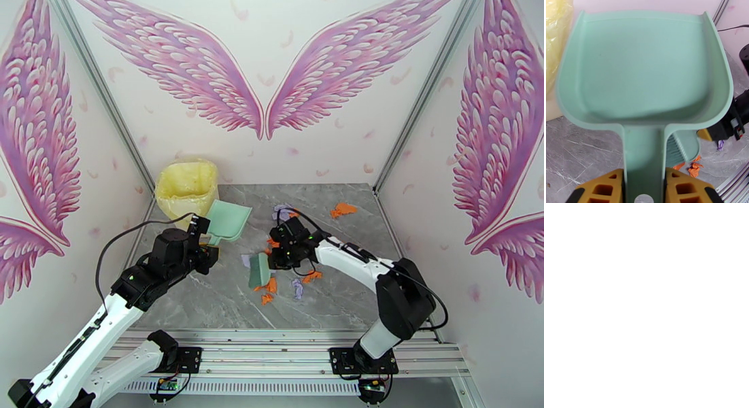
1. Looking at this photo, what's the depth of the dustpan seen at (642, 73)?
A. 11.6 centimetres B. 7.0 centimetres C. 19.5 centimetres
A
2. Which object lies further away from the lens, point (744, 177) or point (666, 44)?
A. point (744, 177) B. point (666, 44)
A
3. how far is it point (666, 44) to the dustpan seen at (642, 73)
A. 10.7 centimetres B. 18.3 centimetres C. 6.3 centimetres D. 3.7 centimetres
D
